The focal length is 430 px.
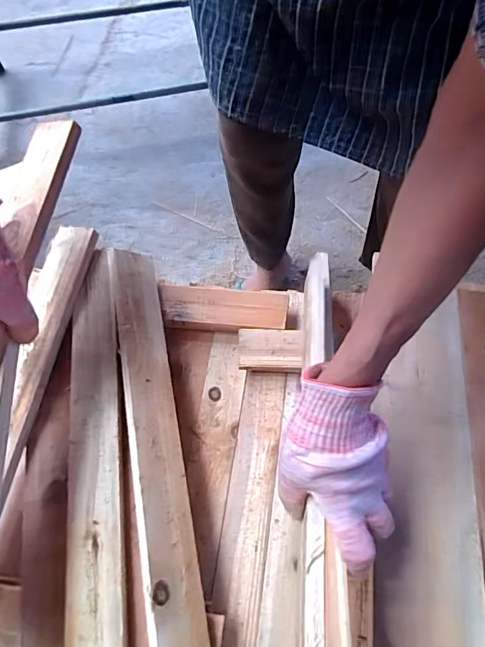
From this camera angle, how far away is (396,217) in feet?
1.05

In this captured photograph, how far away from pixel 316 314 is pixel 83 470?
0.29 meters

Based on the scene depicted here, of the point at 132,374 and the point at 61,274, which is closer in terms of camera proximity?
the point at 132,374

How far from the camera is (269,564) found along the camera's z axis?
458mm

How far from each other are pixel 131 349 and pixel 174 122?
0.94m

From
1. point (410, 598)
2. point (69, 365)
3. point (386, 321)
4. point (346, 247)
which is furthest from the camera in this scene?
point (346, 247)

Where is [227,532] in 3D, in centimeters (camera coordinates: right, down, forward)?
(-1.5, 23.2, 47.3)

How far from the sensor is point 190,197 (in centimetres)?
111.2

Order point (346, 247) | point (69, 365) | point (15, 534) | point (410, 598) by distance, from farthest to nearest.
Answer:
point (346, 247) > point (69, 365) > point (15, 534) > point (410, 598)

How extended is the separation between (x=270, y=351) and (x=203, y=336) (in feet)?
0.32

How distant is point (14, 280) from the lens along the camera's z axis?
393mm

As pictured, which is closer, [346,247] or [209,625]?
[209,625]

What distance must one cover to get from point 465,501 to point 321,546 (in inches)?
7.05

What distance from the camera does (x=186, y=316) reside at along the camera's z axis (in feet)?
1.84

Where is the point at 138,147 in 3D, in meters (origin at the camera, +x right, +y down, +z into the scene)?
(-0.294, -0.499, 1.232)

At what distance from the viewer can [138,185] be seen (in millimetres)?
1184

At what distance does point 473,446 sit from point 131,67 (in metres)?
1.43

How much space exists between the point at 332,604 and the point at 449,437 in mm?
221

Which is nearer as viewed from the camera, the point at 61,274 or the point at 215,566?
the point at 215,566

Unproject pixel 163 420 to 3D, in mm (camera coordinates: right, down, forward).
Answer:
(-87, 109, 480)

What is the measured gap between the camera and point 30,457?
47.8cm

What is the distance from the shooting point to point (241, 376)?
0.55 meters

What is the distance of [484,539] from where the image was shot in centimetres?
40.0
